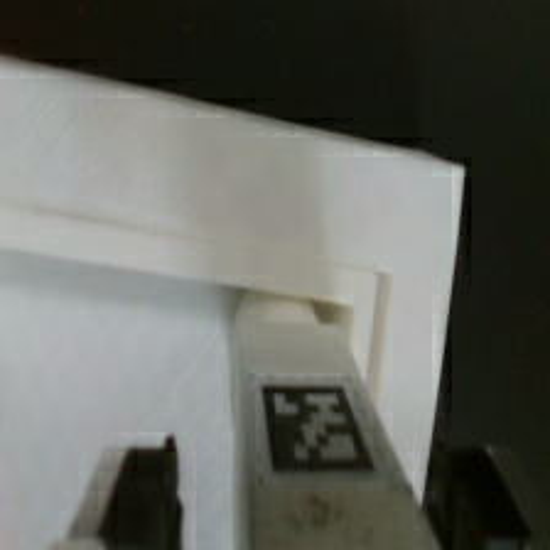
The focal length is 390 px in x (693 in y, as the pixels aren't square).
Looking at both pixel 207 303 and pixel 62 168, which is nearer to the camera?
pixel 62 168

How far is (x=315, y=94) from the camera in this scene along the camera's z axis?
13.4 cm

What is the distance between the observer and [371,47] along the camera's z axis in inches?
5.28

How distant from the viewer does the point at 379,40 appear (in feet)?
0.44

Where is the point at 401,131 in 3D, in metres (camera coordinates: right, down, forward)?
(0.044, -0.028, 0.140)

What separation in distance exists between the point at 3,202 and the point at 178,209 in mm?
44

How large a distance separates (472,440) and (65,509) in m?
0.16

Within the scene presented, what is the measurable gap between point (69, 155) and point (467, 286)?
13.9cm

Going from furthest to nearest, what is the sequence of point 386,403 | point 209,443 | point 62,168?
1. point 209,443
2. point 386,403
3. point 62,168

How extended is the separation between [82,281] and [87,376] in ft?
0.07

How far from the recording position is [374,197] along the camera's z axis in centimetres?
11.3

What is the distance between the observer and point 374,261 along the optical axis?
0.12 metres

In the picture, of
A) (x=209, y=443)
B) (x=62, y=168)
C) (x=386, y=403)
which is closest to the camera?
(x=62, y=168)

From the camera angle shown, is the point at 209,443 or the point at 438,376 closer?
the point at 438,376

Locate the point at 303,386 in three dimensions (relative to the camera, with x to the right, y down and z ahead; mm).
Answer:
(5, 13, 79)

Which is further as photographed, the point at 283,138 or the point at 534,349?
the point at 534,349

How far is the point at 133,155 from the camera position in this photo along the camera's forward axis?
10.3 centimetres

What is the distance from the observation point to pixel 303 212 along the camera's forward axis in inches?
4.38

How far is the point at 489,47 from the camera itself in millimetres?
140

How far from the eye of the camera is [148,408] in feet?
0.46

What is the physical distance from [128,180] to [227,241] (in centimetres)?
2.8

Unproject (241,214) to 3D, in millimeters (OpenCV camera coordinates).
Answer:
(-10, -9, 109)

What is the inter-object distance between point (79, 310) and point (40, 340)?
15mm
